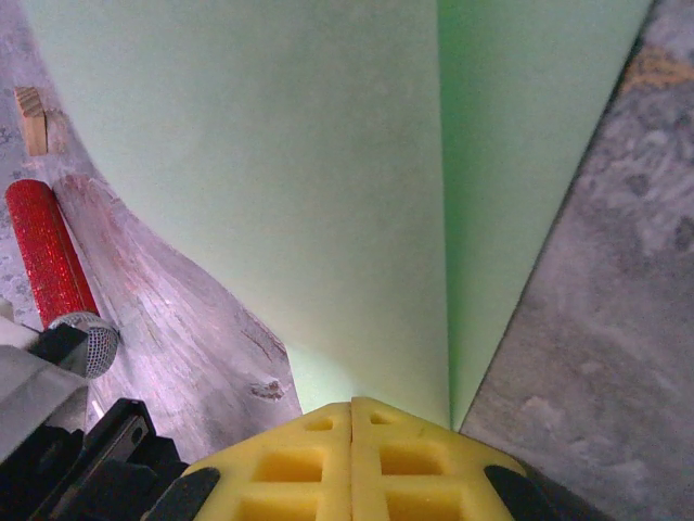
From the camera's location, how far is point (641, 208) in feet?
0.148

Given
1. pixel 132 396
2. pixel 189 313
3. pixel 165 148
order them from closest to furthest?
pixel 165 148
pixel 189 313
pixel 132 396

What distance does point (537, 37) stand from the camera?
1.83 inches

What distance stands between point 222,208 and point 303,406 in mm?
57

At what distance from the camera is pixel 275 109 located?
75 mm

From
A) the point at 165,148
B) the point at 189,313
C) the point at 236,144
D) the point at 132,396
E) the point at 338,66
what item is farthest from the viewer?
the point at 132,396

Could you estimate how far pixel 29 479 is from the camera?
11.0 centimetres

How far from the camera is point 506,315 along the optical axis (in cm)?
6.1

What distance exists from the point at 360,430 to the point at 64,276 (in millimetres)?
362

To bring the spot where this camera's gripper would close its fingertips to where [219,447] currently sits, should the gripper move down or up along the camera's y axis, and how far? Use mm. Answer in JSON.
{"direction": "down", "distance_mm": 51}

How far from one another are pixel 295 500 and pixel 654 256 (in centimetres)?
5.4

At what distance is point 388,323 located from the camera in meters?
0.077

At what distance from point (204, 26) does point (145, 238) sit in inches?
5.59

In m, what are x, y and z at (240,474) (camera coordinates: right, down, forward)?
(-0.016, 0.032, 0.063)

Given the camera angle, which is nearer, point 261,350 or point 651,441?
point 651,441

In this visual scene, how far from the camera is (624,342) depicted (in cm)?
5.0

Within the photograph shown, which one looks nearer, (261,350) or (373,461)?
(373,461)

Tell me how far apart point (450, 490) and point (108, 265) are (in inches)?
11.79

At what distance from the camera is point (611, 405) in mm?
53

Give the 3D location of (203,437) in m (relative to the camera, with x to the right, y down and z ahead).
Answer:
(-0.074, 0.090, 0.213)

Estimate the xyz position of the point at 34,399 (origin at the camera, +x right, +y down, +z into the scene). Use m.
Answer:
(-0.072, 0.032, 0.097)

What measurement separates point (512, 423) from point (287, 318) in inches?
2.14

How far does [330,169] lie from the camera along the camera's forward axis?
7.2cm

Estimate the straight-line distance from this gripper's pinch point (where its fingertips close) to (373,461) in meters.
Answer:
0.029

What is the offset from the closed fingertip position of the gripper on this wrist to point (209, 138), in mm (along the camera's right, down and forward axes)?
(-32, -63, 0)

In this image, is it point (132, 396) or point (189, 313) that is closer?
point (189, 313)

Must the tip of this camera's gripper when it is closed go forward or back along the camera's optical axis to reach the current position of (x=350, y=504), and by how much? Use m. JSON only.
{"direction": "back", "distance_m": 0.037}
